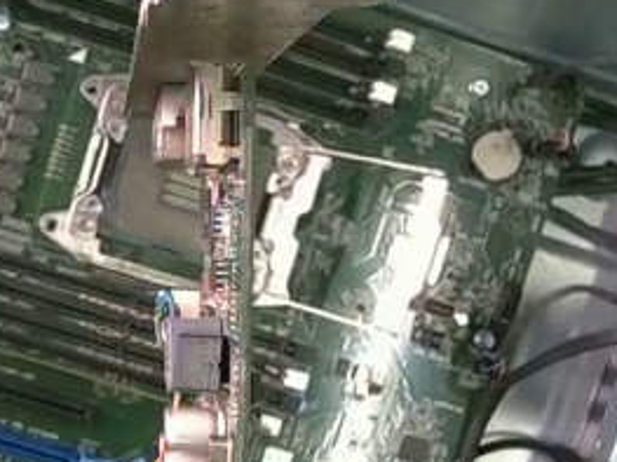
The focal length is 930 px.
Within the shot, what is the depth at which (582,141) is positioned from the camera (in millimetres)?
415

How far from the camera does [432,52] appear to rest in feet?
1.266

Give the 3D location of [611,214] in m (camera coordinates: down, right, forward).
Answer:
(-0.006, 0.126, 0.424)

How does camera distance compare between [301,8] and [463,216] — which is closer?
[301,8]

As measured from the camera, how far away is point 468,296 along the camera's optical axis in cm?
38.9

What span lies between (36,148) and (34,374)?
0.291 ft

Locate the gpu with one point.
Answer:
(191, 376)

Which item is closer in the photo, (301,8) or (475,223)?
(301,8)

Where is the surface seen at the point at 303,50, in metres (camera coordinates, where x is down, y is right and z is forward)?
(-0.070, -0.003, 0.373)

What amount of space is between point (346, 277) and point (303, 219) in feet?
0.097

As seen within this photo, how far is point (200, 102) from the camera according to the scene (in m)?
0.141

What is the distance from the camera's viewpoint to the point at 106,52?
35.9 centimetres

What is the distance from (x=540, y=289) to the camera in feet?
1.324

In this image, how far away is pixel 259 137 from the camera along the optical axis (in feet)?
1.211

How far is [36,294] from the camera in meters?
0.351

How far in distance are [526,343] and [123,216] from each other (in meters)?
0.173

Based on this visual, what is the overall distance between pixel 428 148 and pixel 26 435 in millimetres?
196

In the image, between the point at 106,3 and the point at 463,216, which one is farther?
the point at 463,216
